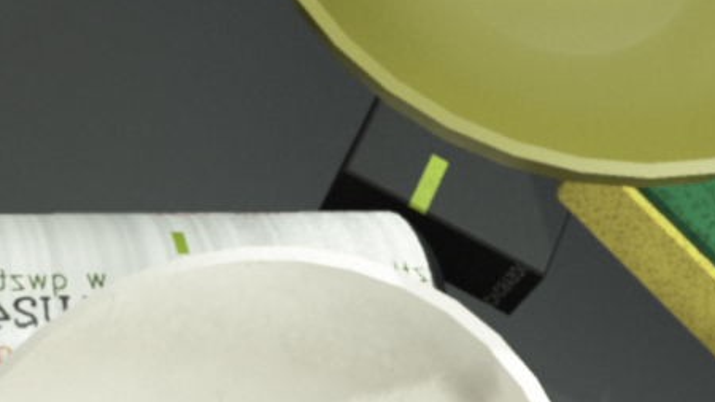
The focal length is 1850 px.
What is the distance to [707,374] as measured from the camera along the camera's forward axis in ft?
1.738

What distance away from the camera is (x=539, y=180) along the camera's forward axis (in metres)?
0.507

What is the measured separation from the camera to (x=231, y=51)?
1.741ft

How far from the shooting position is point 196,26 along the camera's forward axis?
1.742 ft

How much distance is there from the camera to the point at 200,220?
0.435m

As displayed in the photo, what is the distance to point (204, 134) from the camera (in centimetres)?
51.6

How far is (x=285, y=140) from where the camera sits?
0.523m

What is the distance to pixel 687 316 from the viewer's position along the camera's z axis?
16.26 inches
